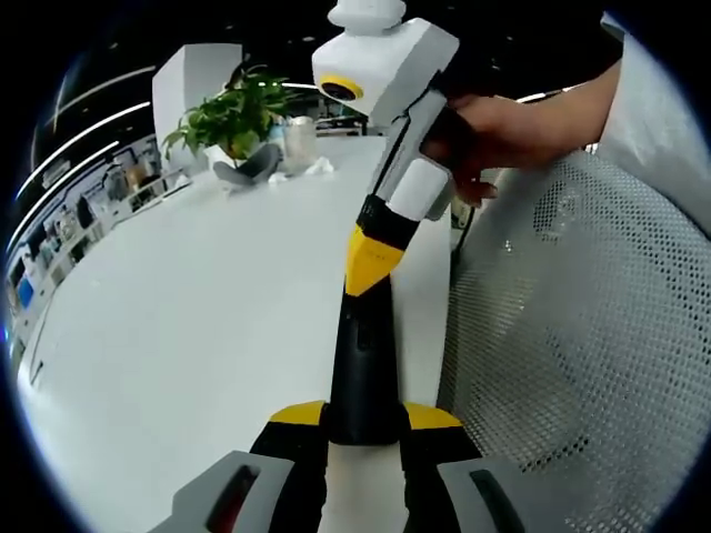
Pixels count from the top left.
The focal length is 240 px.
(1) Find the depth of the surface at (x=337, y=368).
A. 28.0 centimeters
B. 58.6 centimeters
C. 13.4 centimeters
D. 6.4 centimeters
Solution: C
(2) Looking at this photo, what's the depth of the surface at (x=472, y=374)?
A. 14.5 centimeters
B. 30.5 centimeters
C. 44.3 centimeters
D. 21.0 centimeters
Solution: A
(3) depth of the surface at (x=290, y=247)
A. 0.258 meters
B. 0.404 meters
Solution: A
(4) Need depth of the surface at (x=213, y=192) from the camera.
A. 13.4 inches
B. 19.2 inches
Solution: B
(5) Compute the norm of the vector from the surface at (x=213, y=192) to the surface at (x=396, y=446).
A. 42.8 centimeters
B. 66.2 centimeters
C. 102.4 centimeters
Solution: B
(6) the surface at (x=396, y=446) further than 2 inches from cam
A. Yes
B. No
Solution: A
